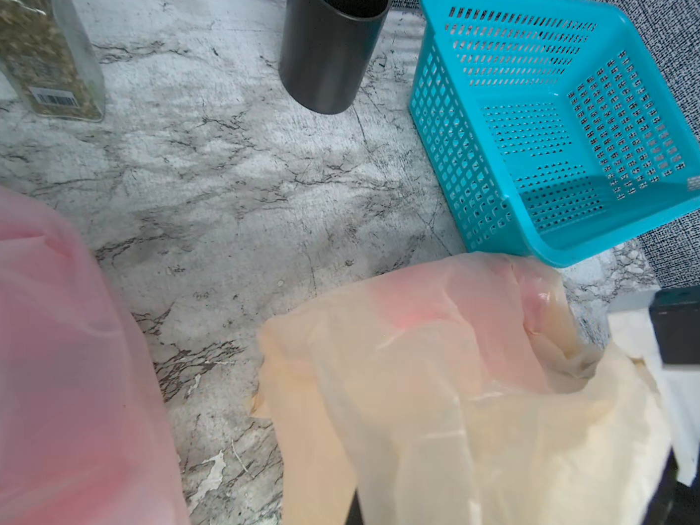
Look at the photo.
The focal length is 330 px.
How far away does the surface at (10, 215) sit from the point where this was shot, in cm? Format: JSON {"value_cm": 17.1}
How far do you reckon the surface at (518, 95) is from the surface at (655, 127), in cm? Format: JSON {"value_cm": 17.0}
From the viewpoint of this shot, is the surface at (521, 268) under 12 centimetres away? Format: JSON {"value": false}
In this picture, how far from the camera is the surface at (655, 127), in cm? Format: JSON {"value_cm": 40.0}
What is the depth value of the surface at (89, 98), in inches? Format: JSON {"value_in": 9.8}
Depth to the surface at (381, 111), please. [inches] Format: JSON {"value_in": 14.3}
